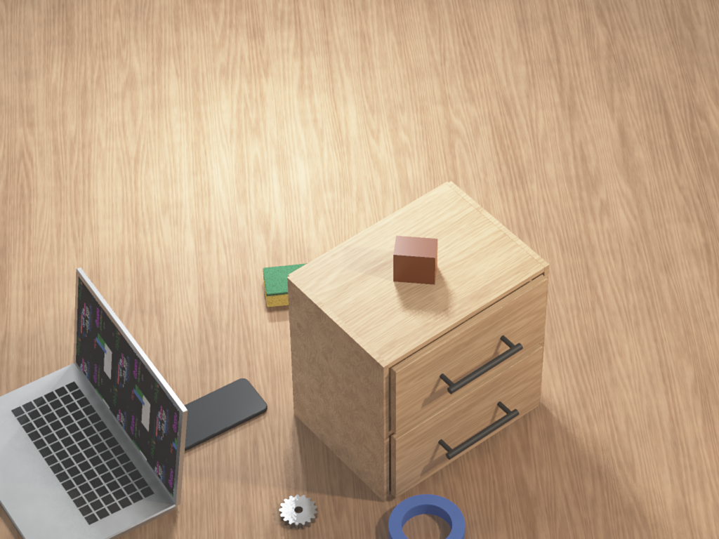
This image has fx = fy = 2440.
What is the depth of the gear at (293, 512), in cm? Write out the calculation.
Physical size ≈ 5.6 cm
Edges: (279, 512), (317, 512)
Size in the image = 317 - 279 = 38 px
Distance = focal length × physical size / size in the image = 2440 × 5.6 / 38 = 359.6 cm
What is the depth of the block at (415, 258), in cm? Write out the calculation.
Physical size ≈ 6.7 cm
Edges: (413, 282), (417, 237)
Size in the image = √((417 - 413)² + (282 - 237)²) = 45 px
Distance = focal length × physical size / size in the image = 2440 × 6.7 / 45 = 363.3 cm
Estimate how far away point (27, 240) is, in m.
4.069
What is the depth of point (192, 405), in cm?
381.1
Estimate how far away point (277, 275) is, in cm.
396.3
